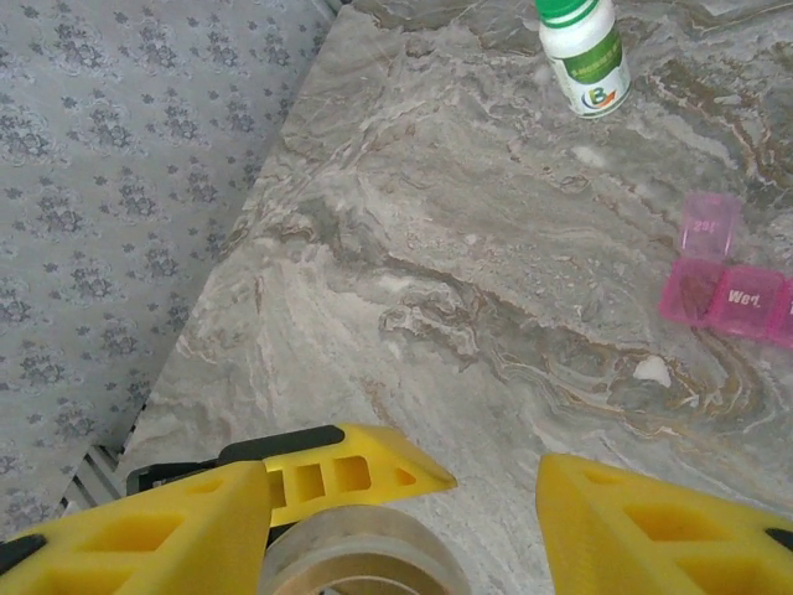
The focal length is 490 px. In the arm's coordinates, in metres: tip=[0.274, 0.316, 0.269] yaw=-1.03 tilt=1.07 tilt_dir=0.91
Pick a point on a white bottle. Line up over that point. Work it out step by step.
White bottle: pixel (579, 36)
Where the gripper would land: (640, 535)
Error right in the image ~ 0.050 m (measured in the arm's xy plane; from this camera angle, the point appears left of the landing spot)
Error up in the image ~ 0.300 m
Image right, in the arm's axes = (cos(yaw), sin(yaw)) = (cos(-1.03), sin(-1.03)) = (0.515, -0.857)
Image up, in the arm's axes = (-sin(yaw), cos(yaw)) = (0.857, 0.515)
Move = error right * image right + error up * image up = 0.050 * (0.515, -0.857) + 0.300 * (0.857, 0.515) = (0.283, 0.112) m
New position = tip + move = (0.274, 0.316) + (0.283, 0.112) = (0.557, 0.428) m
Distance to move = sqrt(0.283**2 + 0.112**2) = 0.304 m
Lined up before the move (within 0.02 m)? 0.304 >= 0.02, so no
